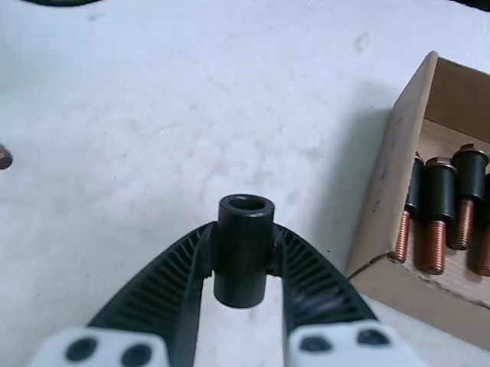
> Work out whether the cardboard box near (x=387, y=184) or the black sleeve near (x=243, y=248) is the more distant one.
The cardboard box
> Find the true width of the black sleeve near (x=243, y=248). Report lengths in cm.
~1.9 cm
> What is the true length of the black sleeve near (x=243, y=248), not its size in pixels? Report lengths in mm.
~42 mm
